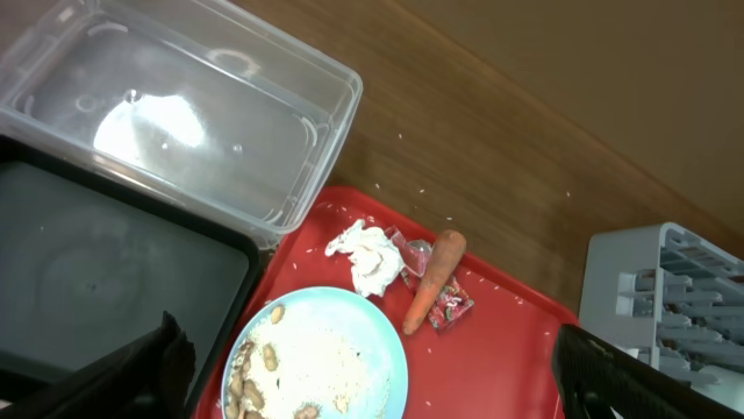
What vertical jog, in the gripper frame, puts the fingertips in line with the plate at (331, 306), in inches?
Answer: Down by 8 inches.
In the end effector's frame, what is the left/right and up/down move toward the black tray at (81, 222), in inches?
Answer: Left by 11 inches, down by 4 inches.
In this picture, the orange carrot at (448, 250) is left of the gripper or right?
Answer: Right.
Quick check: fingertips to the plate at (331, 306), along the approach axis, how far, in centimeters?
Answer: 25 centimeters.
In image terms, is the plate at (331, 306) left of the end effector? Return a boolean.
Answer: True
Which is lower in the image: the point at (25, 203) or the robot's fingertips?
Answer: The robot's fingertips.
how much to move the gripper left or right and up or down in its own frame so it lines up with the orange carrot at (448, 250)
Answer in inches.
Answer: Right by 3 inches, down by 6 inches.
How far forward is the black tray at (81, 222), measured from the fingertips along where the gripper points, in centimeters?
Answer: 25 centimeters.
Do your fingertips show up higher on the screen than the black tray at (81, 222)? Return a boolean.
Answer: False.
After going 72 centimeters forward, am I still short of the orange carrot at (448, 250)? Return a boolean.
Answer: False
